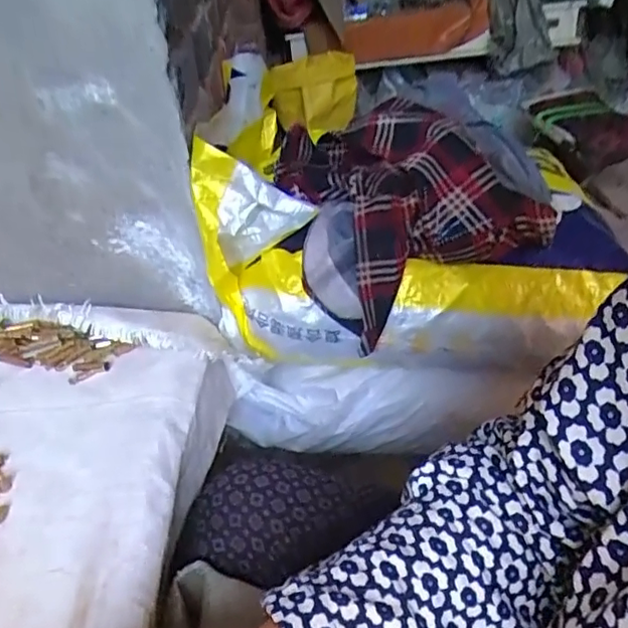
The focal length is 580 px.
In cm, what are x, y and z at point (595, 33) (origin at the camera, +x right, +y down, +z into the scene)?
(96.6, -96.2, 200.7)

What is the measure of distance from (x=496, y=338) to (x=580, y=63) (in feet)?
6.224

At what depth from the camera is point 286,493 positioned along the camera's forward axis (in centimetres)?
44.7

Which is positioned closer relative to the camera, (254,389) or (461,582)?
(461,582)

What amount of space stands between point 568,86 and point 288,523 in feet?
6.954

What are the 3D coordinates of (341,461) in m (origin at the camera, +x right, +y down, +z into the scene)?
(0.035, 0.189, 0.748)

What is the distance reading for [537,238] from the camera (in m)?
0.538

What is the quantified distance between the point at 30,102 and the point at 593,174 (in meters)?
1.559

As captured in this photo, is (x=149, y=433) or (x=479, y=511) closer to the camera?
(x=479, y=511)

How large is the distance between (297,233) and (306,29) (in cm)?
174.7

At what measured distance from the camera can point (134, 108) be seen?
48.5 centimetres

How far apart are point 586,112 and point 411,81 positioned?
0.771 metres

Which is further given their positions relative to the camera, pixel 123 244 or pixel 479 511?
pixel 123 244

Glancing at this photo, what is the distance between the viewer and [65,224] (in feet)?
1.787

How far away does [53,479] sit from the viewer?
45.8cm

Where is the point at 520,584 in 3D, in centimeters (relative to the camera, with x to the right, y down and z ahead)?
(11.7, 15.2, 33.0)

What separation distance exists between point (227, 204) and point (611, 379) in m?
0.366

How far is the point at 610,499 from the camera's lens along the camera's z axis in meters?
0.274

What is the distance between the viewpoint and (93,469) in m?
0.454

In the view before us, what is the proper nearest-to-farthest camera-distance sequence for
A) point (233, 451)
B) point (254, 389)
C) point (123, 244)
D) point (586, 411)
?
point (586, 411)
point (123, 244)
point (254, 389)
point (233, 451)

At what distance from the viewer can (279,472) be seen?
0.460 m

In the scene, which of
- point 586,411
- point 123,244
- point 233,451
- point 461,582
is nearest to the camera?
point 586,411

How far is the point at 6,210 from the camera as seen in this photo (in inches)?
20.59
